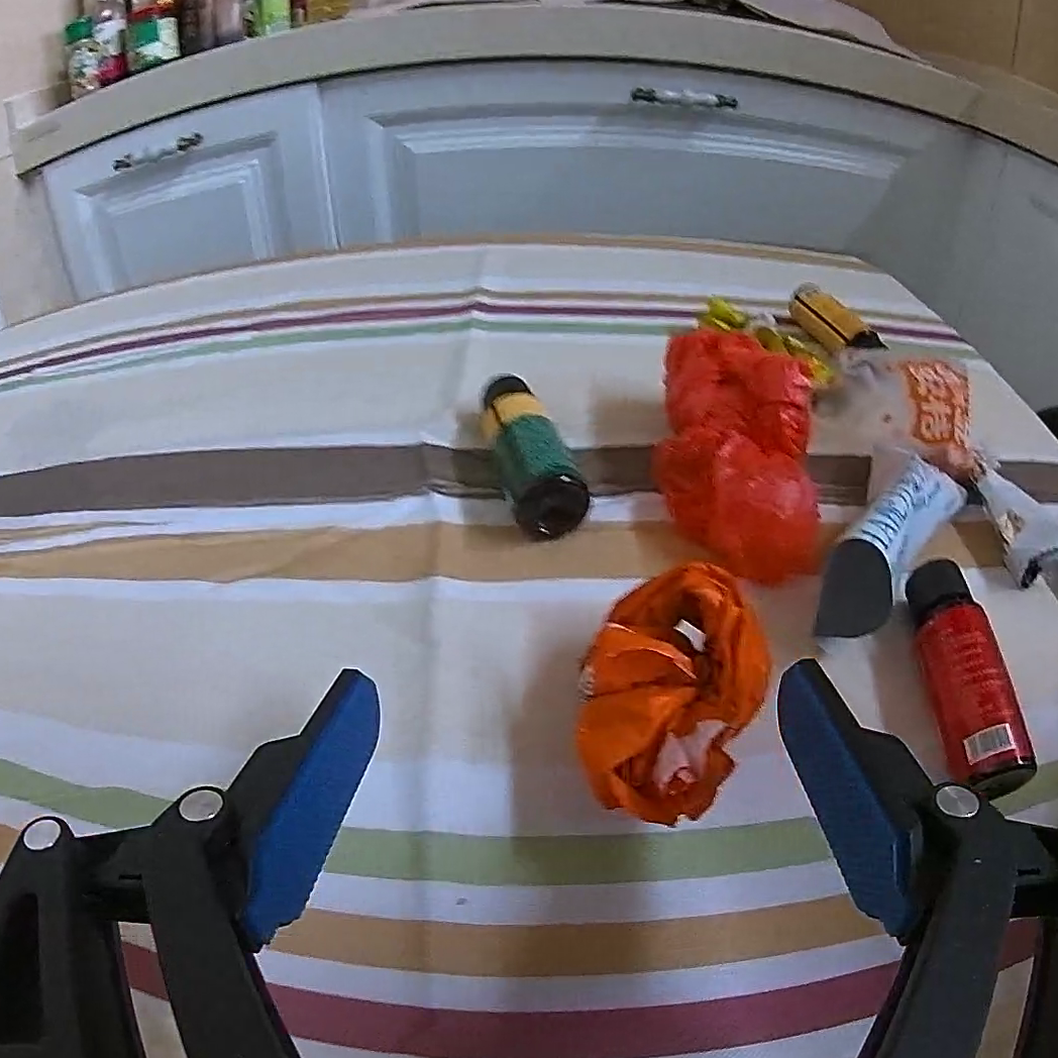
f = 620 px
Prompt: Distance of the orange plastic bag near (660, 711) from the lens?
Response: Looks like 11.8 cm.

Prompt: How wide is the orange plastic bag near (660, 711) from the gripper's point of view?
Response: Probably around 3.7 cm.

